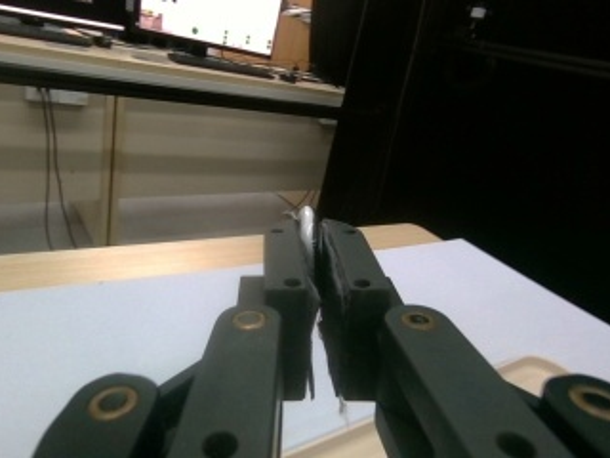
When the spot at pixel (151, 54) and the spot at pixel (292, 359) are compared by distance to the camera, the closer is the spot at pixel (292, 359).
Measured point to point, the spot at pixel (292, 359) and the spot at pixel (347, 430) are 0.8 feet apart.
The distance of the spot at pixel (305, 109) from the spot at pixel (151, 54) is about 2.1 feet.
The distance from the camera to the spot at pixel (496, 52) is 4.1 feet.
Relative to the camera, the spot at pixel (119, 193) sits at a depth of 4.6 feet.
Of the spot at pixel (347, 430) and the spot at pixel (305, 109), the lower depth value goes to the spot at pixel (347, 430).
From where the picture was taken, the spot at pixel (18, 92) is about 3.6 feet away.
